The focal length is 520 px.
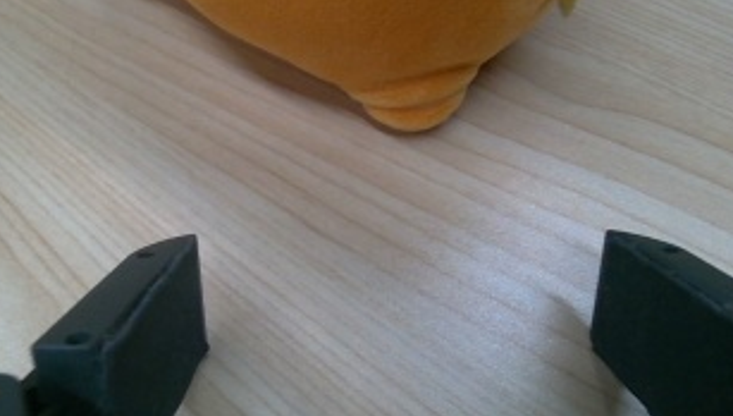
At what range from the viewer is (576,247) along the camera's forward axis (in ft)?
0.376

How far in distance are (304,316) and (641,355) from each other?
0.060m

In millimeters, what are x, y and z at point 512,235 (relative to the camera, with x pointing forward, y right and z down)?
(116, 32, 6)

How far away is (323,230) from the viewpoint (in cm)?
11.6

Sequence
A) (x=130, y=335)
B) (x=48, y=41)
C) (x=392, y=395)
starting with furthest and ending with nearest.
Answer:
(x=48, y=41) > (x=392, y=395) > (x=130, y=335)

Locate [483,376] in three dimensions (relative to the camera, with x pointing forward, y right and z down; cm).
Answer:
(10.0, 2.3, 3.3)

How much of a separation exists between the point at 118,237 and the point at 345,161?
0.178 ft

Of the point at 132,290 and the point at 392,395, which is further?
the point at 392,395

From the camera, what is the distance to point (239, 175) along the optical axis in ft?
0.402

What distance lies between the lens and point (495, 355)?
0.102 metres

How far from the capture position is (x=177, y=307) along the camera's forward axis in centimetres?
7.6

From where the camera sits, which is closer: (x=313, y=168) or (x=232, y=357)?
(x=232, y=357)

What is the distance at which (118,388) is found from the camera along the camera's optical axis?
0.059 metres

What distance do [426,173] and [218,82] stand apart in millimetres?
61

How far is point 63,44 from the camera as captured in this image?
0.471ft

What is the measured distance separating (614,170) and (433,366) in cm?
6.6

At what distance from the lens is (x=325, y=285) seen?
109mm

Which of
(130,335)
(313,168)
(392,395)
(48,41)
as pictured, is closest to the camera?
(130,335)

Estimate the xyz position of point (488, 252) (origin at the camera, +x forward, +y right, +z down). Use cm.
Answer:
(11.4, 2.6, 1.0)

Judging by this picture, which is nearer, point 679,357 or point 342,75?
point 679,357

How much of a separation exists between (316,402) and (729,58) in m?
0.142

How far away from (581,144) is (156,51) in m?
0.115

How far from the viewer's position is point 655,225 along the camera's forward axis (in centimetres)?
11.8
